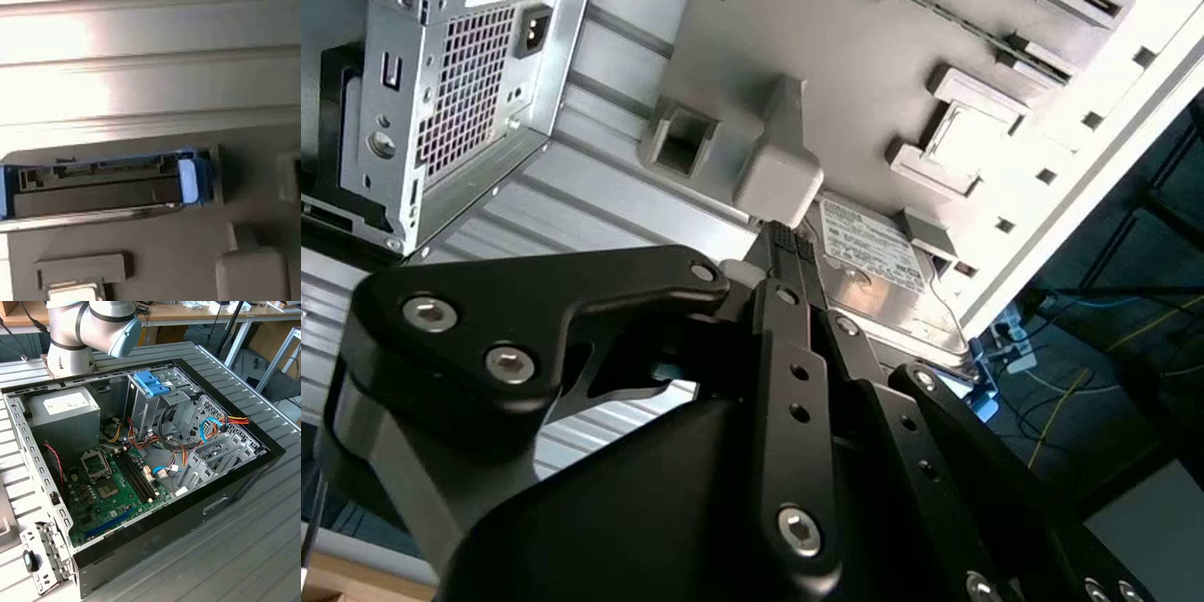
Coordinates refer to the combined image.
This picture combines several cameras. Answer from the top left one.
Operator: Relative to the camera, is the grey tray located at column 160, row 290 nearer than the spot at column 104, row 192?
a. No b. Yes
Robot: a. No
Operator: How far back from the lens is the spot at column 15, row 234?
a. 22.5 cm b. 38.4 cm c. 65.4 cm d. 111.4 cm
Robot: b. 38.4 cm
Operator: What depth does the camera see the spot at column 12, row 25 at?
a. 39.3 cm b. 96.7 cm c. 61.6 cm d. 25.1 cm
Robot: a. 39.3 cm
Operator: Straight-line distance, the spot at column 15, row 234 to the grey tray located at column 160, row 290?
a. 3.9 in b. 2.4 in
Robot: a. 3.9 in
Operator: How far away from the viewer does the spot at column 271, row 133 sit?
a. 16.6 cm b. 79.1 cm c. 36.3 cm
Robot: c. 36.3 cm
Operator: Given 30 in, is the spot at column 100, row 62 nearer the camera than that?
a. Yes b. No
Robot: a. Yes
